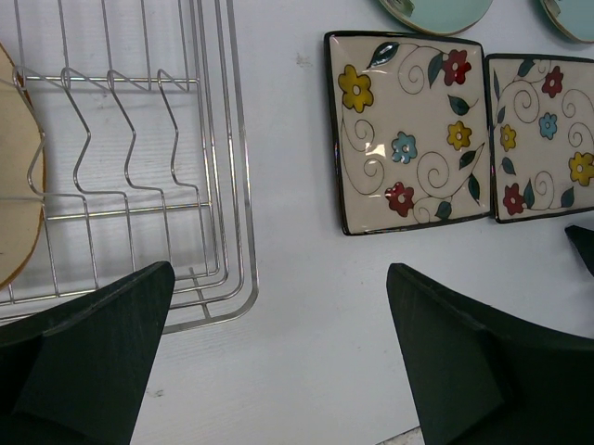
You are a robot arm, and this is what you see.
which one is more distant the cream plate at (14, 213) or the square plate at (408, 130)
the square plate
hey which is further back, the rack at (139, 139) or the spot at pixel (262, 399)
the spot at pixel (262, 399)
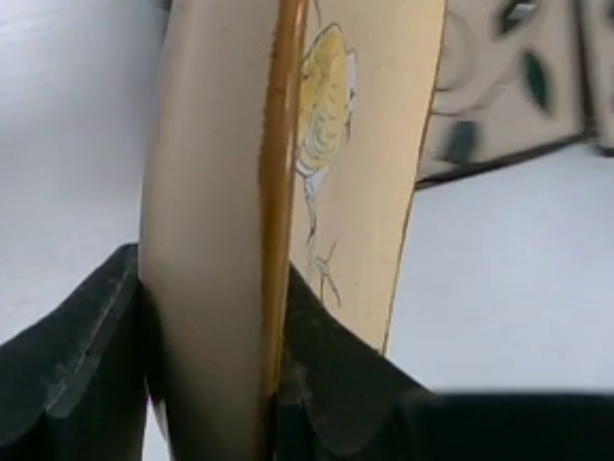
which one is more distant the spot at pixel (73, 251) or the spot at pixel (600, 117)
the spot at pixel (600, 117)
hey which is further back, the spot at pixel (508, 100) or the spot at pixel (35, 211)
the spot at pixel (508, 100)
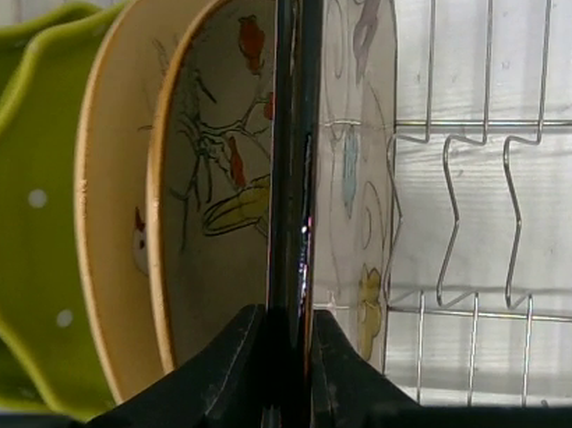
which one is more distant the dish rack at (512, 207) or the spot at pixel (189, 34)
the dish rack at (512, 207)
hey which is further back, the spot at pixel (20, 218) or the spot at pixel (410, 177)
the spot at pixel (410, 177)
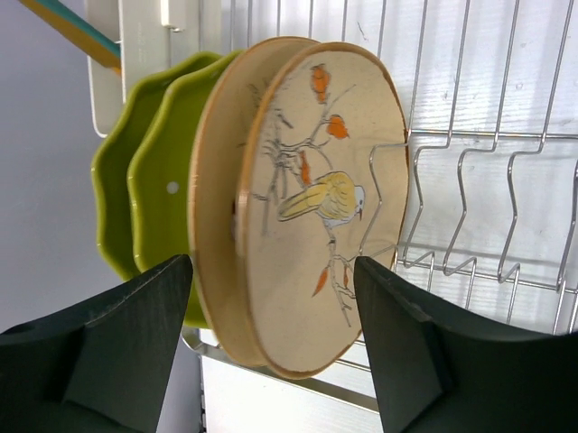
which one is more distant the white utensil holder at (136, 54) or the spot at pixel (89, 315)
the white utensil holder at (136, 54)
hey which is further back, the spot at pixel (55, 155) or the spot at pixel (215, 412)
the spot at pixel (215, 412)
